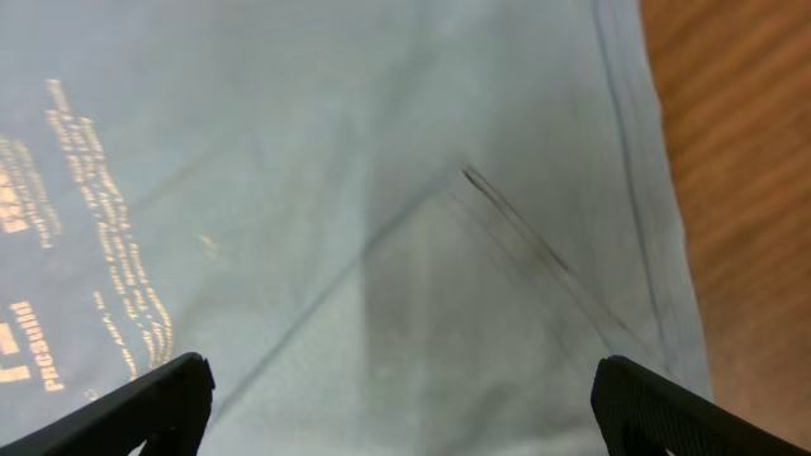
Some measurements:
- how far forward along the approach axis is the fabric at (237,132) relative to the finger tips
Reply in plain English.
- 11.8 cm or so.
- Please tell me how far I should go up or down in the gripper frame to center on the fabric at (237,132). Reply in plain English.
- Go 3.2 cm up.
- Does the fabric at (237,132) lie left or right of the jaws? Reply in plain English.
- Should be left.
